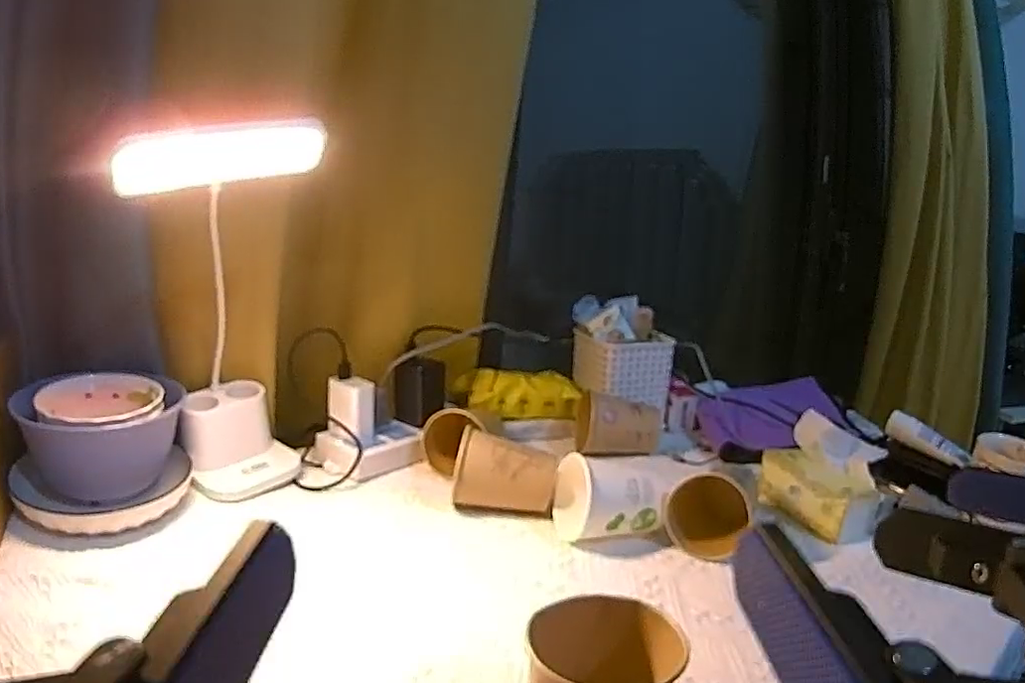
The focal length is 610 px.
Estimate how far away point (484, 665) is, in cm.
33.4
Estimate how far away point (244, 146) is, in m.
0.372
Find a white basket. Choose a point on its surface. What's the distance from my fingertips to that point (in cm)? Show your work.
Where the fingertips would meet: at (507, 529), depth ≈ 13.1 cm
White basket: at (626, 368), depth ≈ 69.8 cm
Forward = object depth - fingertip depth = 69.8 - 13.1 = 56.7 cm
Right of the fingertips ≈ 13.6 cm
Down from the fingertips ≈ -3.7 cm
Total distance = sqrt(forward^2 + right^2 + down^2) = sqrt(56.7^2 + 13.6^2 + (-3.7)^2) = 58.4 cm
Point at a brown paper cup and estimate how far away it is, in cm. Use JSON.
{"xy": [604, 655], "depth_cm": 27.6}
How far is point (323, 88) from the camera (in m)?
0.516
